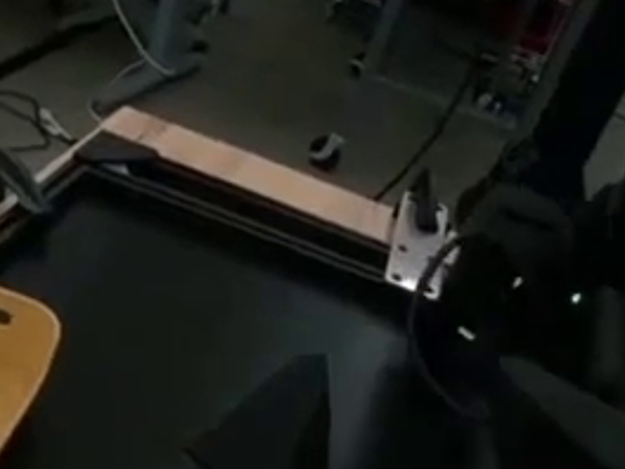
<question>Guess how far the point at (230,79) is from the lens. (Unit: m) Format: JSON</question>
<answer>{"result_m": 3.14}</answer>
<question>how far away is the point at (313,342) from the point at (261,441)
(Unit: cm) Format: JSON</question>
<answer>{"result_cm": 53}</answer>
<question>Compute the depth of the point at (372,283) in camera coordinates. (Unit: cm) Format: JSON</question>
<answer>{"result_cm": 68}</answer>
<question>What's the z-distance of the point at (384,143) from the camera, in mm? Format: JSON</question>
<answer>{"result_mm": 3066}</answer>
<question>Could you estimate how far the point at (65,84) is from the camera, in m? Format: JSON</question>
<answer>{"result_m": 2.74}</answer>
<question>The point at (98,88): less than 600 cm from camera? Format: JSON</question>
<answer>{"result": true}</answer>
